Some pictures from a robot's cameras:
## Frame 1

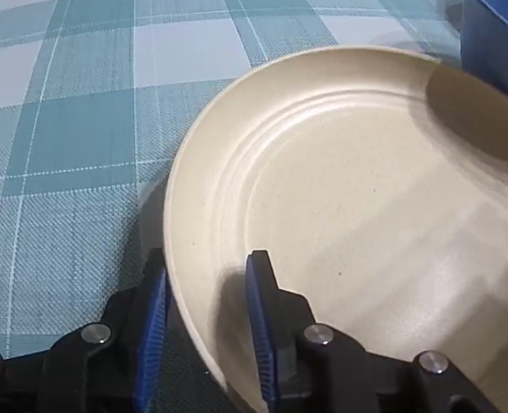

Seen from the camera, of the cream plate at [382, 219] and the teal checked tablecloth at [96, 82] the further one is the teal checked tablecloth.
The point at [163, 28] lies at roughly 27.4 centimetres from the camera.
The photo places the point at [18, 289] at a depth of 14.9 centimetres.
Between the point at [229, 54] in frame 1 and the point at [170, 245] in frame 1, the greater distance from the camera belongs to the point at [229, 54] in frame 1.
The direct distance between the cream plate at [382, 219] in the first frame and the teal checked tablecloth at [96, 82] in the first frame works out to 19.9 centimetres.
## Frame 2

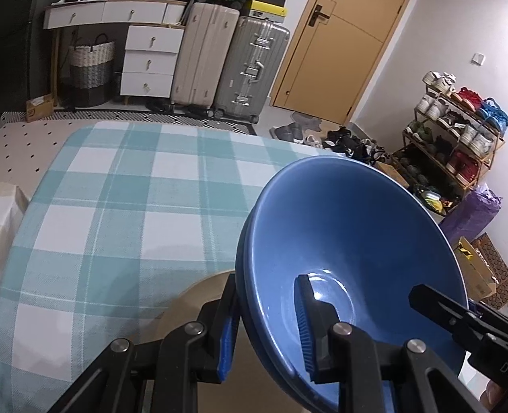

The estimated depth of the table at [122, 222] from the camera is 33.2 centimetres.
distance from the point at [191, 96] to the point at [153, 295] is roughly 174.9 centimetres
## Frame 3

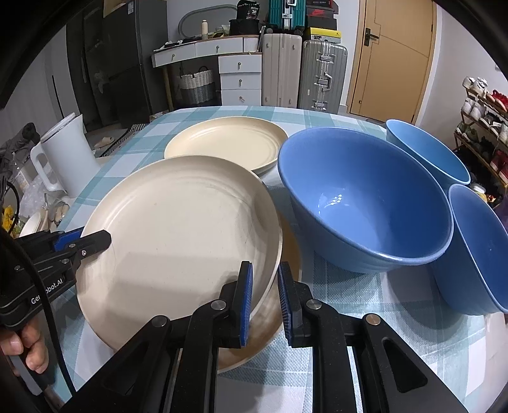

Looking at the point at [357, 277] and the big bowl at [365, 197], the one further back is the big bowl at [365, 197].
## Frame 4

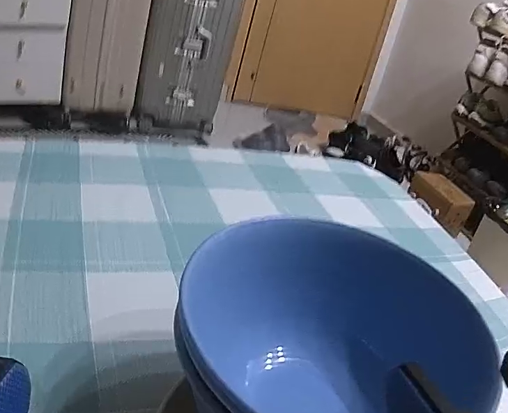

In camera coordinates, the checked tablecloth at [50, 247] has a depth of 38.3 centimetres.
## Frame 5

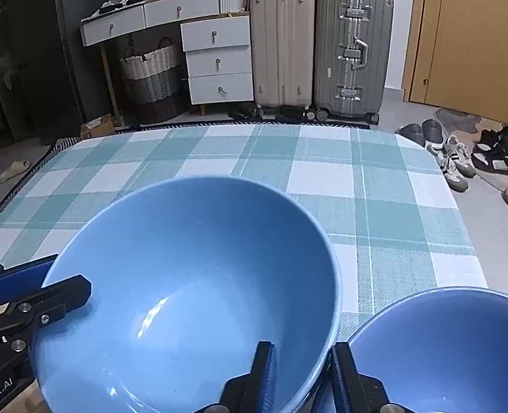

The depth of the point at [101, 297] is 20.8 centimetres.
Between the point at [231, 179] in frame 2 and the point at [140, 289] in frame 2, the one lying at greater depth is the point at [231, 179] in frame 2.
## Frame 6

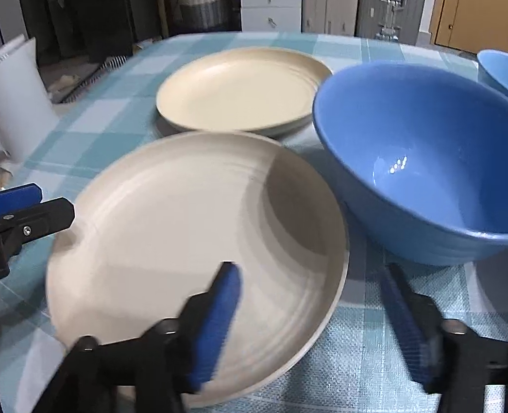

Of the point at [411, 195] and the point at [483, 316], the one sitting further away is the point at [411, 195].
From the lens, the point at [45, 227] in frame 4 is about 40.6 centimetres away.
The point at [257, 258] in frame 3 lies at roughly 15.3 centimetres from the camera.
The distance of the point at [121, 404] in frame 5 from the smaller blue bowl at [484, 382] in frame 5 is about 24.7 centimetres.
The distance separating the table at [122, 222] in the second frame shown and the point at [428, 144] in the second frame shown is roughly 218.1 centimetres.
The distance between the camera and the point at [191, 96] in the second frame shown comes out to 169.8 centimetres.
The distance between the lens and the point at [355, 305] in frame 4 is 28.2 centimetres.
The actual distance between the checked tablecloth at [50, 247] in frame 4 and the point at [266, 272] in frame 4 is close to 23.7 centimetres.
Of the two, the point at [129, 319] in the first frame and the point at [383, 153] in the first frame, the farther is the point at [383, 153] in the first frame.
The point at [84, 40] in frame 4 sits 161.6 centimetres from the camera.
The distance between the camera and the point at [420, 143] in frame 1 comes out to 20.7 centimetres.
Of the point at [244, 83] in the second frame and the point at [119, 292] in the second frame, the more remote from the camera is the point at [244, 83] in the second frame.
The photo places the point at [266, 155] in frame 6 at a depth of 24.5 centimetres.
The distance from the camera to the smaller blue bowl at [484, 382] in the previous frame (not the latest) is 15.1 centimetres.
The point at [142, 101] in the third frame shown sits 156.3 centimetres from the camera.
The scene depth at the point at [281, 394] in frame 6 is 15.0 centimetres.
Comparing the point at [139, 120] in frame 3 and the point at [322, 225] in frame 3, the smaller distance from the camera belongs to the point at [322, 225] in frame 3.
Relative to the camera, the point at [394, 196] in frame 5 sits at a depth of 38.3 centimetres.
